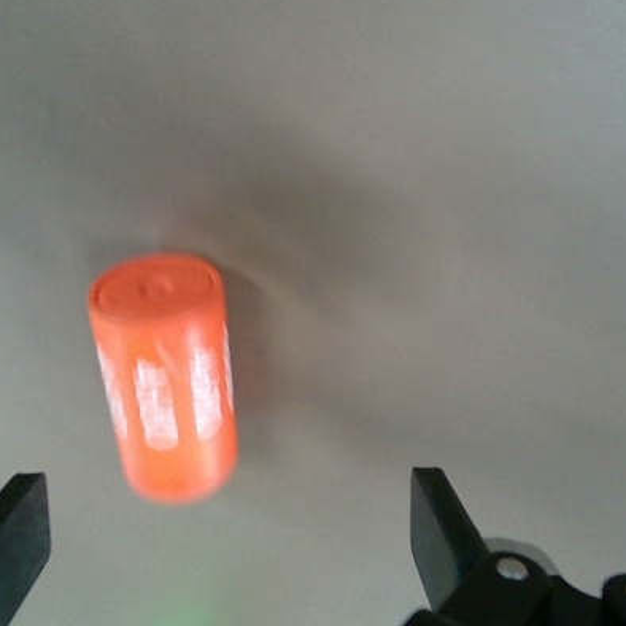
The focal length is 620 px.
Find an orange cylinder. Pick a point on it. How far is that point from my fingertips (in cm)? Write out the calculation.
Where the fingertips would meet: pixel (233, 484), depth ≈ 16.4 cm
Orange cylinder: pixel (164, 372), depth ≈ 20.6 cm
Ahead = object depth - fingertip depth = 20.6 - 16.4 = 4.2 cm
Right of the fingertips ≈ -2.6 cm
Down from the fingertips ≈ -2.2 cm
Distance = √(ahead² + right² + down²) = √(4.2² + (-2.6)² + (-2.2)²) = 5.4 cm
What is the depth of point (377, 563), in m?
0.28
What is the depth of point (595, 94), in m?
0.17
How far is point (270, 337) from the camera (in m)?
0.24
